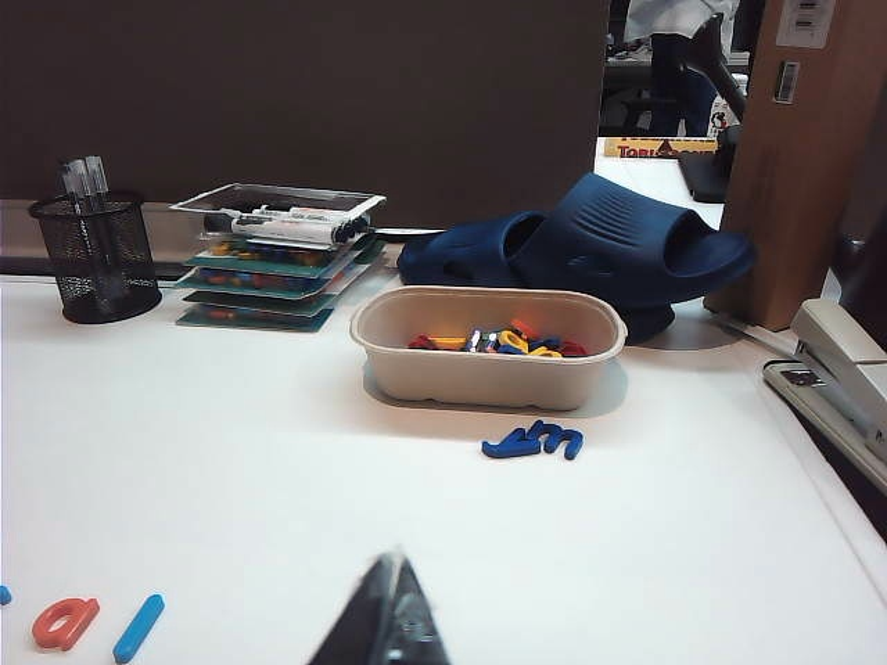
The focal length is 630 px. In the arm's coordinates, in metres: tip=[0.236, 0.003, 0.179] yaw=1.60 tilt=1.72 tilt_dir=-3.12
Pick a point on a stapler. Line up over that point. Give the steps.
Stapler: pixel (839, 366)
Spot straight below the gripper: below the picture
Error right in the picture ~ 0.243 m
Error up in the picture ~ 0.284 m
Picture right, in the arm's axes = (cos(yaw), sin(yaw)) = (cos(1.60), sin(1.60)) = (-0.029, 1.000)
Picture up, in the arm's axes = (-sin(yaw), cos(yaw)) = (-1.000, -0.029)
Move = error right * picture right + error up * picture up = 0.243 * (-0.029, 1.000) + 0.284 * (-1.000, -0.029) = (-0.291, 0.235) m
Target = tip + move = (0.236, 0.003) + (-0.291, 0.235) = (-0.055, 0.238) m
Length of the move = sqrt((-0.291)**2 + 0.235**2) = 0.374 m
Lined up to begin with (within 0.02 m)? 0.374 >= 0.02, so no
